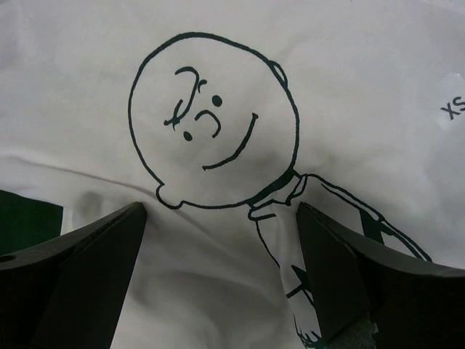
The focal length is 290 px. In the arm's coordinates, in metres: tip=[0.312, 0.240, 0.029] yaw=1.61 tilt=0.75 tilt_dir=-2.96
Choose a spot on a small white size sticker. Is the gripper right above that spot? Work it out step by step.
Small white size sticker: at (452, 105)
Going straight down, the gripper lands at: (222, 208)
Offset right in the image ≈ 0.113 m
Offset up in the image ≈ 0.055 m
Image right, in the arm's axes = (cos(yaw), sin(yaw)) = (cos(1.61), sin(1.61)) = (-0.039, 0.999)
Image up, in the arm's axes = (-sin(yaw), cos(yaw)) = (-0.999, -0.039)
Move = offset right × image right + offset up × image up = 0.113 × (-0.039, 0.999) + 0.055 × (-0.999, -0.039) = (-0.059, 0.111) m
New position = tip + move = (0.312, 0.240) + (-0.059, 0.111) = (0.253, 0.351) m
Distance to move = √((-0.059)² + 0.111²) = 0.126 m
Lined up (within 0.02 m)? 0.126 ≥ 0.02, so no
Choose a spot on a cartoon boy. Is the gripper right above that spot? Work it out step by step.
Cartoon boy: at (213, 121)
Going straight down, the gripper lands at: (222, 208)
Offset right in the image ≈ -0.004 m
Offset up in the image ≈ 0.046 m
Image right, in the arm's axes = (cos(yaw), sin(yaw)) = (cos(1.61), sin(1.61)) = (-0.039, 0.999)
Image up, in the arm's axes = (-sin(yaw), cos(yaw)) = (-0.999, -0.039)
Move = offset right × image right + offset up × image up = -0.004 × (-0.039, 0.999) + 0.046 × (-0.999, -0.039) = (-0.046, -0.006) m
New position = tip + move = (0.312, 0.240) + (-0.046, -0.006) = (0.266, 0.234) m
Distance to move = √((-0.046)² + (-0.006)²) = 0.046 m
Lined up (within 0.02 m)? 0.046 ≥ 0.02, so no
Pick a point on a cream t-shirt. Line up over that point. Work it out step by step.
Cream t-shirt: at (349, 86)
Going straight down, the gripper lands at: (222, 208)
Offset right in the image ≈ 0.064 m
Offset up in the image ≈ 0.064 m
Image right, in the arm's axes = (cos(yaw), sin(yaw)) = (cos(1.61), sin(1.61)) = (-0.039, 0.999)
Image up, in the arm's axes = (-sin(yaw), cos(yaw)) = (-0.999, -0.039)
Move = offset right × image right + offset up × image up = 0.064 × (-0.039, 0.999) + 0.064 × (-0.999, -0.039) = (-0.066, 0.061) m
New position = tip + move = (0.312, 0.240) + (-0.066, 0.061) = (0.246, 0.301) m
Distance to move = √((-0.066)² + 0.061²) = 0.090 m
Lined up already (within 0.02 m)? 0.090 ≥ 0.02, so no
